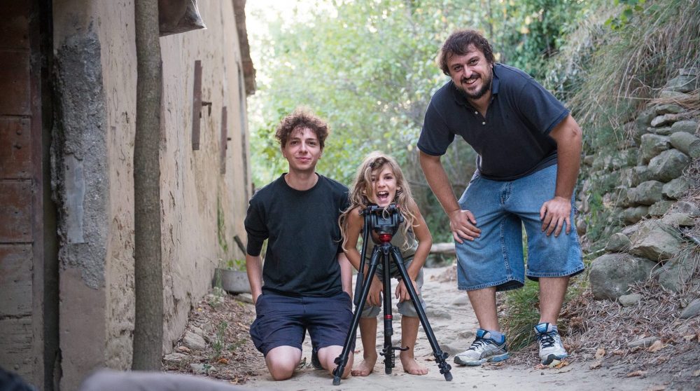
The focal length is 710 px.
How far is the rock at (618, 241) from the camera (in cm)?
457.0
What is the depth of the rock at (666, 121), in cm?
524.2
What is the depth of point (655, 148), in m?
5.168
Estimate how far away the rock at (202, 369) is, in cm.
395.0
